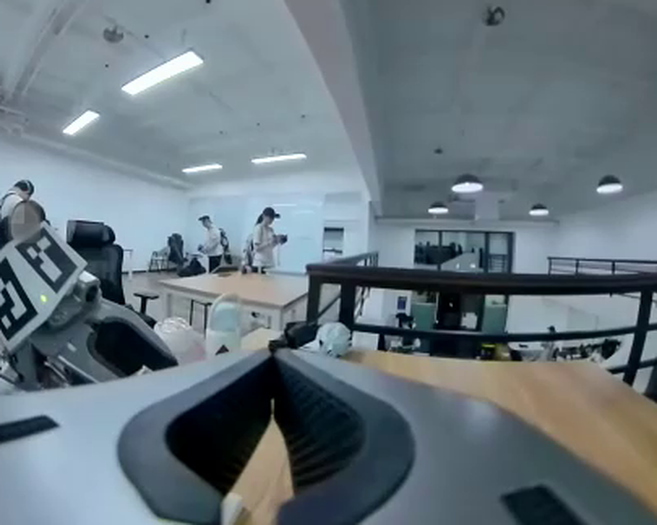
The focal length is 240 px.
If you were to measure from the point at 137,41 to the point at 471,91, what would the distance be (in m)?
4.74

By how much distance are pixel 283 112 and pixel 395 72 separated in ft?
7.16

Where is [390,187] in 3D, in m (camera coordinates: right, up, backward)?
(1.706, 1.988, -6.424)

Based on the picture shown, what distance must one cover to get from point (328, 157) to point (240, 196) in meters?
2.33

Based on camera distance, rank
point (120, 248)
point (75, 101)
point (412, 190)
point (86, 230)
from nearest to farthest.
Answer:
1. point (86, 230)
2. point (120, 248)
3. point (75, 101)
4. point (412, 190)

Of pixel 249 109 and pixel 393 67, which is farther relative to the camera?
pixel 249 109

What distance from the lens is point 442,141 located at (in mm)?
4544

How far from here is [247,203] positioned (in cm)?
546.4

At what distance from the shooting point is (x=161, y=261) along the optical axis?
534.8cm

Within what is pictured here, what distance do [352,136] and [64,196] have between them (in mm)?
5816

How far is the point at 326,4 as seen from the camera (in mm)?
747

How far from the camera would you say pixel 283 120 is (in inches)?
165.86

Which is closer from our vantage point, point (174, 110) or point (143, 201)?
point (174, 110)

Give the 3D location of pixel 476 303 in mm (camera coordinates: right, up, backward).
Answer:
(4629, -1369, -7420)

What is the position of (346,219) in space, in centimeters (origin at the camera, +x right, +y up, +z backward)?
(41.7, 96.0, -549.8)

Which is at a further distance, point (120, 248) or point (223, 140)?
point (223, 140)

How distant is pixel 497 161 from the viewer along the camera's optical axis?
17.111ft

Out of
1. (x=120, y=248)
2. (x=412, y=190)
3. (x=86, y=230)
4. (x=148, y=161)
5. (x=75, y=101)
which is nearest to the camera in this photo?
(x=86, y=230)

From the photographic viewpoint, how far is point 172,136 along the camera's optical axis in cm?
431.0

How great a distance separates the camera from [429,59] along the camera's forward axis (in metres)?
2.41

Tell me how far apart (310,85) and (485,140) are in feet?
12.16

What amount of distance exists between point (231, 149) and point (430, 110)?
14.961 feet

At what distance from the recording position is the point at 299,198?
5468 millimetres
